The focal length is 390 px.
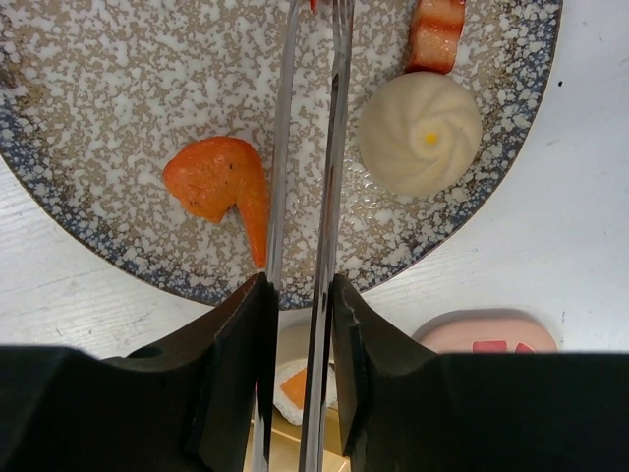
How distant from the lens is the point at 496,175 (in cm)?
19.7

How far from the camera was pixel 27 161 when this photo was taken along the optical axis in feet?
0.610

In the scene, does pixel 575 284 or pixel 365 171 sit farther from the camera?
pixel 575 284

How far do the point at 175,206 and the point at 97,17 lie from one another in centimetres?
9.5

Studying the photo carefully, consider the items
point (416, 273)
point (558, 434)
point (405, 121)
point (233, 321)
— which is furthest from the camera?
point (416, 273)

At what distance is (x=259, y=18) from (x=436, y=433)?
0.645 feet

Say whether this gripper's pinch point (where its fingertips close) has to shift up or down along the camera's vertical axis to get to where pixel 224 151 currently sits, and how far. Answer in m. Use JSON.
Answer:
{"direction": "up", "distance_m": 0.058}

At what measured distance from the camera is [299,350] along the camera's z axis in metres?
0.222

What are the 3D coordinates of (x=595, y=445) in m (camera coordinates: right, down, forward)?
(0.022, 0.016, 0.030)

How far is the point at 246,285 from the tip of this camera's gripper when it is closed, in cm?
2.6

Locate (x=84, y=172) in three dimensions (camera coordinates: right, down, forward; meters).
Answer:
(-0.119, -0.036, 0.197)

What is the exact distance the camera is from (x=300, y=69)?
19.1cm

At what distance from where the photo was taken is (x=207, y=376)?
6.9 centimetres

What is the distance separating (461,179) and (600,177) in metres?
0.091

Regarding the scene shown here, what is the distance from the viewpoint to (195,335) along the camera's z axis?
87 millimetres

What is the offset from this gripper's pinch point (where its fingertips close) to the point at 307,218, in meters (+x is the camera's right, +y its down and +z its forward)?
(0.002, -0.029, 0.065)

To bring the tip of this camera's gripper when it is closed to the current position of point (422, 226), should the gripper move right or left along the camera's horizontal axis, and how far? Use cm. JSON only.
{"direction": "right", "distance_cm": 6.5}

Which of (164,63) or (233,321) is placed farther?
(164,63)

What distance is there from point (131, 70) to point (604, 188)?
0.888ft

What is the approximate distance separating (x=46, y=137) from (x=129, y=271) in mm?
78

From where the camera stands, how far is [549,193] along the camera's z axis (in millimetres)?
225

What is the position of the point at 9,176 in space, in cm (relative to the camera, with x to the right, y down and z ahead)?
(-16.7, -3.6, 20.8)

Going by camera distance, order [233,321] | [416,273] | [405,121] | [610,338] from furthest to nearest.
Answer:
[610,338], [416,273], [405,121], [233,321]

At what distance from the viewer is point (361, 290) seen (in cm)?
21.2

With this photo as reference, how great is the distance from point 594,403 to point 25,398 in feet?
0.156

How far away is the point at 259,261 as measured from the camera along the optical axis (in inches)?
8.21

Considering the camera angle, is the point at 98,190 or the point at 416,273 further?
the point at 416,273
